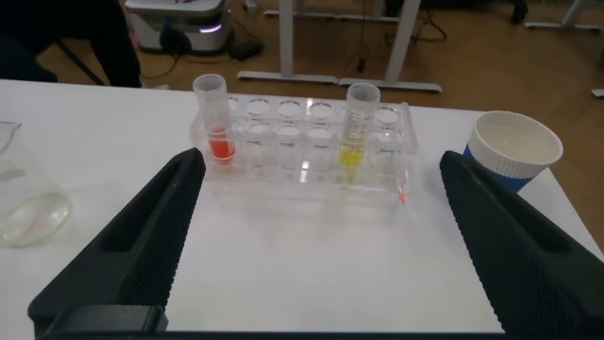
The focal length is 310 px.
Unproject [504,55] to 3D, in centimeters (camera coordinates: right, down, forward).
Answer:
(139.7, -80.4, 206.6)

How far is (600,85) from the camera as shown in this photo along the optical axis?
183.1 cm

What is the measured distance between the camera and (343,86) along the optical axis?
5.844 feet

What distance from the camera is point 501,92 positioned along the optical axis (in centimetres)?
177.4

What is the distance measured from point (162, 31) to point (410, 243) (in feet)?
6.710

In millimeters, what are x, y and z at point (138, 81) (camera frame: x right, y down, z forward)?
(-830, -472, 1568)

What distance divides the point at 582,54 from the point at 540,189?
253.3 cm

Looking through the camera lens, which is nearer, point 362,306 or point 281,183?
point 362,306

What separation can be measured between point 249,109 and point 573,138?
72.64 inches

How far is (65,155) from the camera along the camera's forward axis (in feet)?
1.294

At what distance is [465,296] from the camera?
28.3 cm

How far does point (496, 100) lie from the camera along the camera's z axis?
1.717m

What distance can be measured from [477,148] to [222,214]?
0.889 ft

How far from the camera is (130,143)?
41.1cm

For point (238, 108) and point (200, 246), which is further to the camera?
point (238, 108)

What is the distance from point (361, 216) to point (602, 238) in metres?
1.354

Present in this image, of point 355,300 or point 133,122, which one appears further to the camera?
point 133,122

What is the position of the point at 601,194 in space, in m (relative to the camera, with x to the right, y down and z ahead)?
(1.275, 0.087, 1.280)

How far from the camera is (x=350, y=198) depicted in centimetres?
35.4

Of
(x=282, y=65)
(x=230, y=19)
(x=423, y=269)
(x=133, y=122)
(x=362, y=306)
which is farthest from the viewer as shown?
(x=230, y=19)

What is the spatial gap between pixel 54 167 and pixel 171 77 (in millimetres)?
1612

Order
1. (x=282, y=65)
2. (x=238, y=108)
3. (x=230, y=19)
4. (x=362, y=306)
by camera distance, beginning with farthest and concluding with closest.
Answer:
(x=230, y=19) > (x=282, y=65) > (x=238, y=108) > (x=362, y=306)

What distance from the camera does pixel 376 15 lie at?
2389mm
